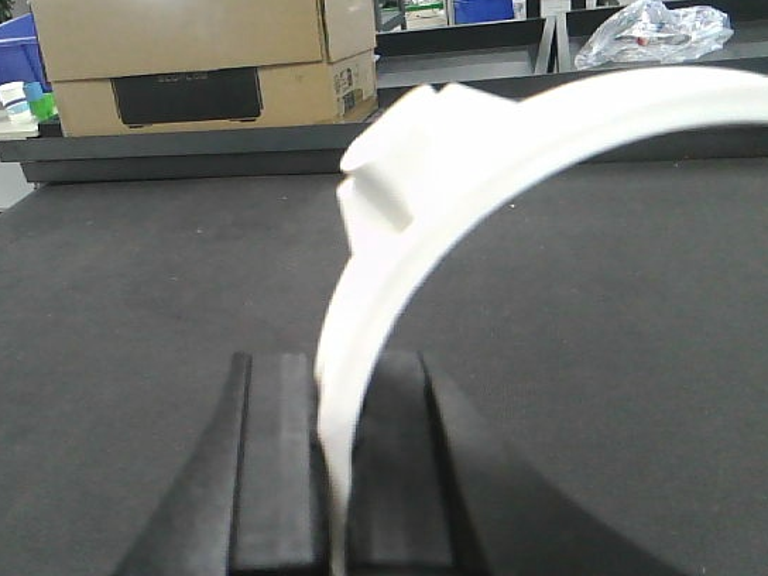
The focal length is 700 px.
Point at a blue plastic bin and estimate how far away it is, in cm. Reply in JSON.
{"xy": [2, 54], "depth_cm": 178.2}
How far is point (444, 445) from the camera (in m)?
0.087
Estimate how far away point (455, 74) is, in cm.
161.6
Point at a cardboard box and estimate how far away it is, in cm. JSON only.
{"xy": [268, 45], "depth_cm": 98.6}
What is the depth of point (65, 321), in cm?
77.6
